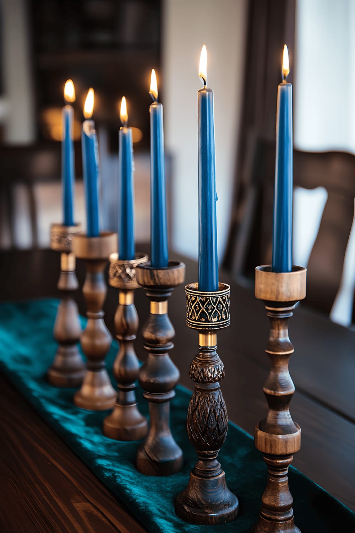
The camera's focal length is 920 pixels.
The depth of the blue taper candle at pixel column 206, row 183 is 105 centimeters.
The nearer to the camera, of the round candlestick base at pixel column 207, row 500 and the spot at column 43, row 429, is the round candlestick base at pixel column 207, row 500.
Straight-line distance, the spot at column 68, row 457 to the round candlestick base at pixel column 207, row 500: 25 centimeters.
